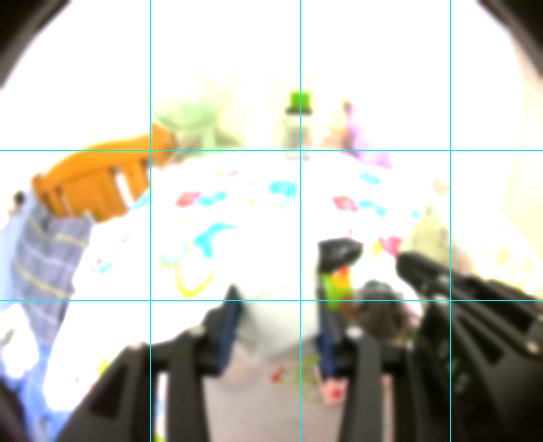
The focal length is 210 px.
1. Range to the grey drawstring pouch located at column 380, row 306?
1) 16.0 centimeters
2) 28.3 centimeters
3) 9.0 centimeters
1) 16.0 centimeters
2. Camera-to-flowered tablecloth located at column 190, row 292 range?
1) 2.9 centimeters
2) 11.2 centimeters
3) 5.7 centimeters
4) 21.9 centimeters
4) 21.9 centimeters
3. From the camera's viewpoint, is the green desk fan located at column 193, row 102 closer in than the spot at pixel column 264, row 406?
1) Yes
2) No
2) No
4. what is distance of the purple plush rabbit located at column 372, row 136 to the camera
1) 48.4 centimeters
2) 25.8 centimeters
1) 48.4 centimeters
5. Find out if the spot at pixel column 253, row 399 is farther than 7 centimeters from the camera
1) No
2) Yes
2) Yes
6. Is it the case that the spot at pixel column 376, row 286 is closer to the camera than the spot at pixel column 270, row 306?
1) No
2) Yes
1) No
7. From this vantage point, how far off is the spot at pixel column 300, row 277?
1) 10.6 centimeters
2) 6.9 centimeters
1) 10.6 centimeters
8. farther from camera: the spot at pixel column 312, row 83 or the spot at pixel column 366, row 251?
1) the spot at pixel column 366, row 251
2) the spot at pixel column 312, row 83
2) the spot at pixel column 312, row 83
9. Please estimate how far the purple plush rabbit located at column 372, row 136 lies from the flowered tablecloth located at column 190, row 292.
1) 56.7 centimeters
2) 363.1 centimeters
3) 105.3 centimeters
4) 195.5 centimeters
1) 56.7 centimeters
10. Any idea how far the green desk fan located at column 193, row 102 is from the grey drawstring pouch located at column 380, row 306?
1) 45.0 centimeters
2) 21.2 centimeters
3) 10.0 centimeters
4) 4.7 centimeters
1) 45.0 centimeters
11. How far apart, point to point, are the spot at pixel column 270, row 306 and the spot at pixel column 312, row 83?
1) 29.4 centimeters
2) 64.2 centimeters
2) 64.2 centimeters
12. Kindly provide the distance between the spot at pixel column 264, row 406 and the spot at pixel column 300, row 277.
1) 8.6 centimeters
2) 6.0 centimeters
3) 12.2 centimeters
3) 12.2 centimeters
